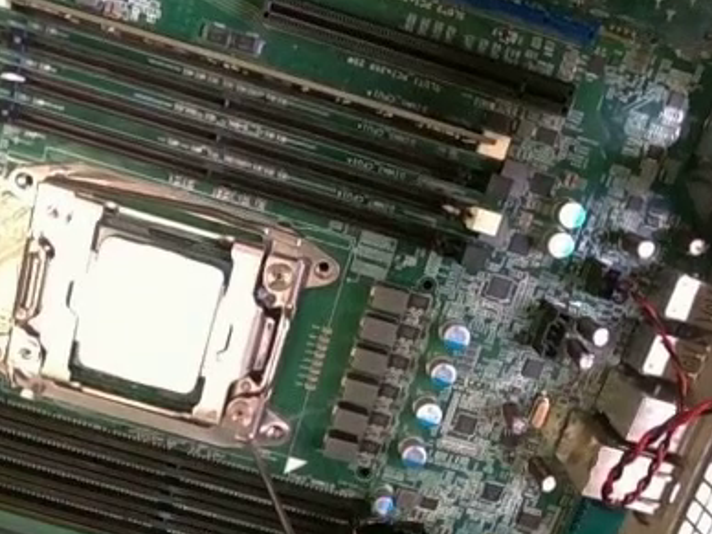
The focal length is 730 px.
How far is the metal-framed socket near (x=279, y=278) from the cpu near (x=151, y=314)?
A: 69 millimetres
B: 116 millimetres
C: 41 millimetres
C
How far is the spot at (x=496, y=454) from the spot at (x=547, y=428)?
19 millimetres.
How far is the spot at (x=500, y=94) from the spot at (x=465, y=0)?
A: 6 millimetres
B: 28 millimetres
C: 13 millimetres
D: 3 millimetres
B
How far is the spot at (x=591, y=65) from the spot at (x=514, y=411)?
A: 244 millimetres
B: 106 millimetres
C: 161 millimetres
B
How much distance separates the camera from the metal-framed socket near (x=279, y=278)?
A: 377 millimetres
B: 220 millimetres
B
Check whether the distance from the camera to the cpu near (x=151, y=314) is below 100 millimetres.
A: No
B: Yes
A
Would you say the spot at (x=514, y=411) lies more than 400 millimetres from where the camera is?
A: Yes
B: No
B
